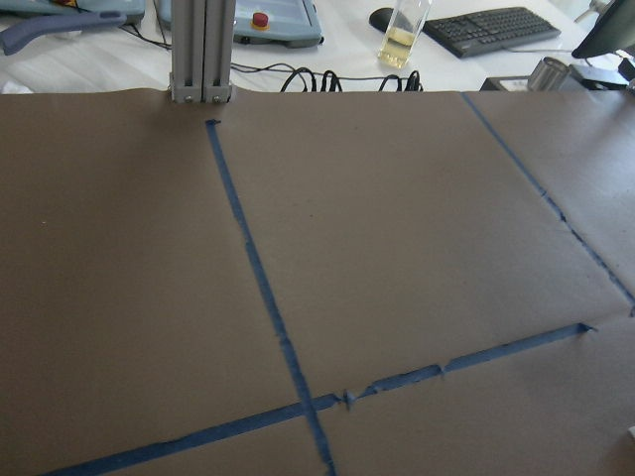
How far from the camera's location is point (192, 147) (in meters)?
0.504

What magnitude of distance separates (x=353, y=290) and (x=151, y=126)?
0.287 m

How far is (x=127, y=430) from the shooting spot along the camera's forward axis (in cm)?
31.6

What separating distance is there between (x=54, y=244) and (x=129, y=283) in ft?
0.245

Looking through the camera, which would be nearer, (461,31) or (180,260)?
(180,260)

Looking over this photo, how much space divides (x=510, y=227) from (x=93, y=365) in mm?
453

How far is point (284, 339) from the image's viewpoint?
38.6 centimetres

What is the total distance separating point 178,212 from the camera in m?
0.444

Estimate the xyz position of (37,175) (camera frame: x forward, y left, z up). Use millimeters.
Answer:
(433, 264, 62)

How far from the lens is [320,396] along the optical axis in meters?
0.363

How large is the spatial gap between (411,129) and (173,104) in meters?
0.305

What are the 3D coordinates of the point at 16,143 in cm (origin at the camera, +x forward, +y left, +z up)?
(45.0, 29.6, 9.5)

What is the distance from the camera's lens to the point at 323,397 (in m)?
0.363

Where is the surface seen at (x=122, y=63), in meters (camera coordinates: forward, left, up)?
(0.723, 0.307, 0.278)

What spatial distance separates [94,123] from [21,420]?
311mm

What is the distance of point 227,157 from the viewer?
50.7cm

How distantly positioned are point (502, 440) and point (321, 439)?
5.94 inches

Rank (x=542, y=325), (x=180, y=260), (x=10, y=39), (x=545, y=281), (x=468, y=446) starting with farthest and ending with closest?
1. (x=10, y=39)
2. (x=545, y=281)
3. (x=542, y=325)
4. (x=180, y=260)
5. (x=468, y=446)

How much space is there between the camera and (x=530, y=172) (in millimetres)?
623

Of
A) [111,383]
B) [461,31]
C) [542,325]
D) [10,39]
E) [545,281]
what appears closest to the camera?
[111,383]

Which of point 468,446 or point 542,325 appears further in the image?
point 542,325

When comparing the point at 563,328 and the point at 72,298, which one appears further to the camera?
the point at 563,328

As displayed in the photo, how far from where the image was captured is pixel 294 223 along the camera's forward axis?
46.8cm
